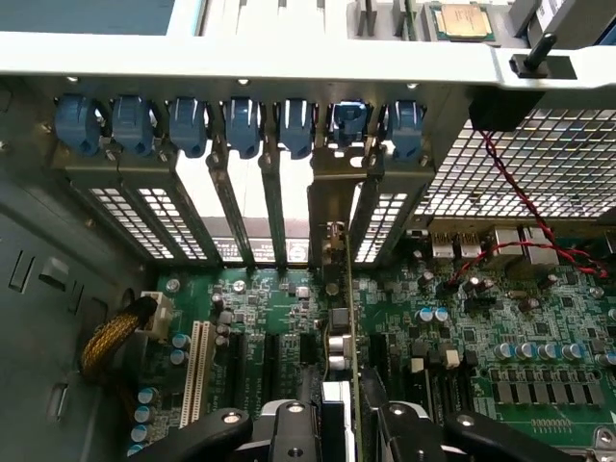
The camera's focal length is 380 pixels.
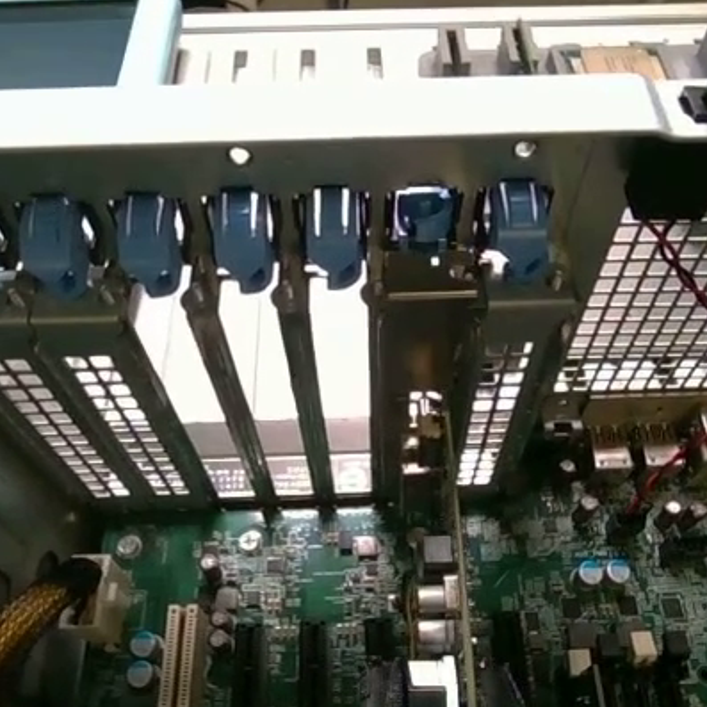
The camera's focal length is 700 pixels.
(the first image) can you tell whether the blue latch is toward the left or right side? left
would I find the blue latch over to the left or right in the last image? right
